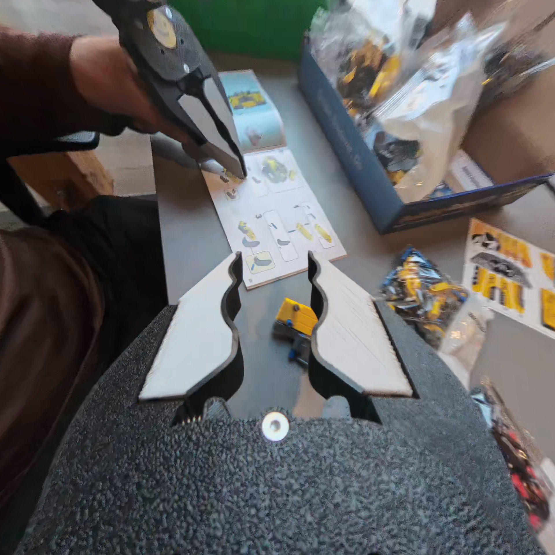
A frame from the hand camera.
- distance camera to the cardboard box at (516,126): 32 cm
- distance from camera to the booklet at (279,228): 28 cm
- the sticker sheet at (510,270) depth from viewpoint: 30 cm
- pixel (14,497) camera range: 22 cm
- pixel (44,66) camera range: 22 cm
